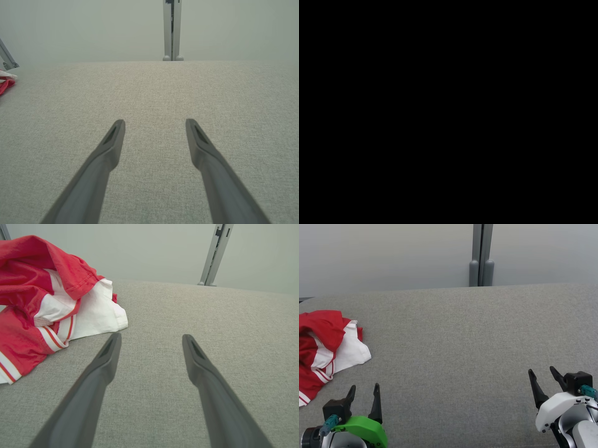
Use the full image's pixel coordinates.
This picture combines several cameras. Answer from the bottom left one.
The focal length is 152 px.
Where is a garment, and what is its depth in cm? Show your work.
Pixel: (37, 306)
Edge pixels: (0, 240), (55, 352)
Span in the image = √((55 − 0)² + (352 − 240)²) = 125 px
Real span ≈ 16.1 cm
Depth = focal length × real span / span in the image = 152 × 16.1 / 125 = 19.6 cm
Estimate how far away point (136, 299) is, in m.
0.362
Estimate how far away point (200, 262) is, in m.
0.779
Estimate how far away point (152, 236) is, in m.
0.706
